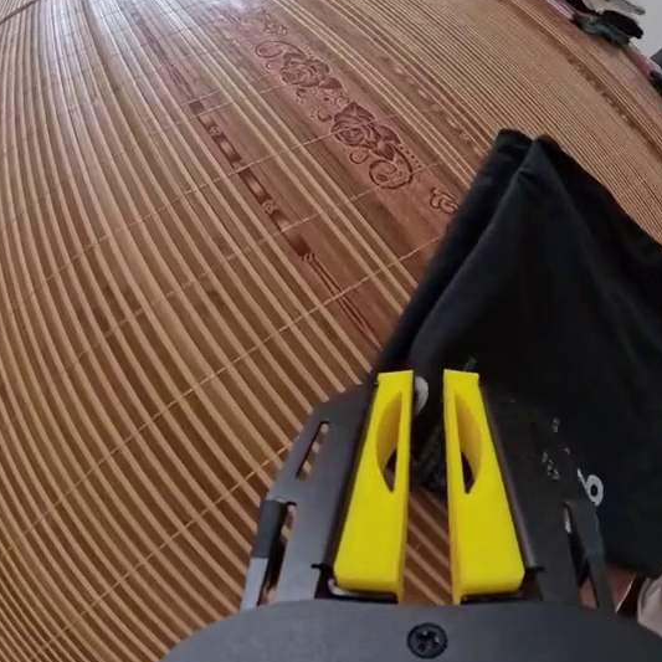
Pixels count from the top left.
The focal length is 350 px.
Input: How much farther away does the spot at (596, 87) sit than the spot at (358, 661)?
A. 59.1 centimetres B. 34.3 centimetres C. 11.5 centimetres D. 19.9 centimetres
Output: B.
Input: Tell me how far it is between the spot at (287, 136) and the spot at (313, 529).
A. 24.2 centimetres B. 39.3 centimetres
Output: A.
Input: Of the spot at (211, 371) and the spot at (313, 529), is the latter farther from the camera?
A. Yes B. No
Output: B.
